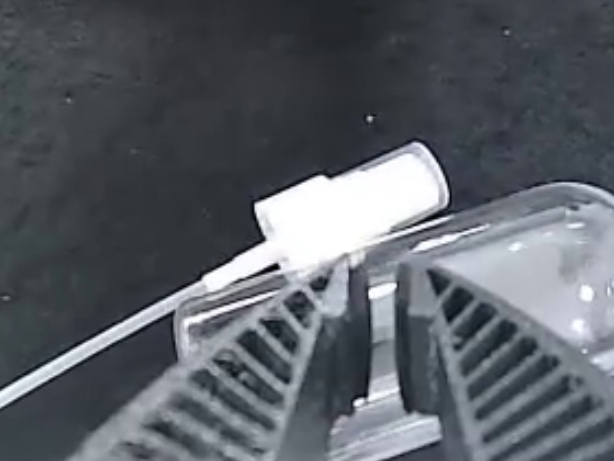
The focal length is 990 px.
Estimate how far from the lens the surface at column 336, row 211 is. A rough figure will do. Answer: The surface at column 336, row 211 sits about 22 cm away.
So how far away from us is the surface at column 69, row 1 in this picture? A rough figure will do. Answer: 28 cm from the camera.
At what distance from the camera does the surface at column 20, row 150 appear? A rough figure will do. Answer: 26 cm from the camera.
